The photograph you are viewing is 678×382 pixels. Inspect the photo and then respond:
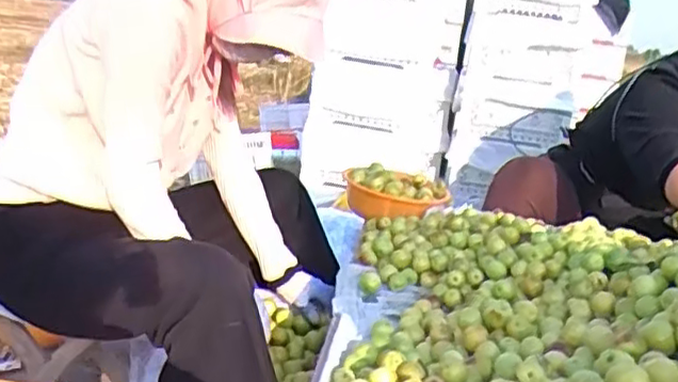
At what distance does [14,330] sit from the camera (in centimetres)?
113.7

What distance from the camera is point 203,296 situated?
91.2cm

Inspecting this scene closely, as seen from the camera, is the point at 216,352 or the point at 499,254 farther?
the point at 499,254

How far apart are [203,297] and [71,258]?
0.264 meters

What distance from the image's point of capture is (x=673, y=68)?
1.680 m

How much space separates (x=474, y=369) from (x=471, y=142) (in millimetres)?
1777

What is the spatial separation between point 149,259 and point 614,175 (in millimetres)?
1343

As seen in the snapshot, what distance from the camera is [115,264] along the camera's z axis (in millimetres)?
984

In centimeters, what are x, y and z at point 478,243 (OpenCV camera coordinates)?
(27.7, 10.5, 137.8)

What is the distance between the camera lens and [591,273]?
3.712 ft

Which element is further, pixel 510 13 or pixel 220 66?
pixel 510 13

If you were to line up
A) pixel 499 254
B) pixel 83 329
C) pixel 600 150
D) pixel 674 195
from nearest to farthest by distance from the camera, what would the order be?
pixel 83 329 → pixel 499 254 → pixel 674 195 → pixel 600 150

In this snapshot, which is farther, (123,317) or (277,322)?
(277,322)

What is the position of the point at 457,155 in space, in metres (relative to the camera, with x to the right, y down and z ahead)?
(0.458, -0.137, 2.669)

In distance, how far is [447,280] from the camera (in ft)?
4.093

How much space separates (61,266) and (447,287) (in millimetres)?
642

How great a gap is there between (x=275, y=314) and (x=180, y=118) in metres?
0.426

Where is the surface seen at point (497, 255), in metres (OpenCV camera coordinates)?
(0.293, 0.119, 1.283)

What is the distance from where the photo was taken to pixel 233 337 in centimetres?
89.9

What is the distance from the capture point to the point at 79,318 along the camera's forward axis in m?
0.996

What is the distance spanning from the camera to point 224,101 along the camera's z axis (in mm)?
1237

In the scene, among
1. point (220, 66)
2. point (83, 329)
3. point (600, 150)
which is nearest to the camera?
point (83, 329)

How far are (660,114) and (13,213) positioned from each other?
143.2 centimetres
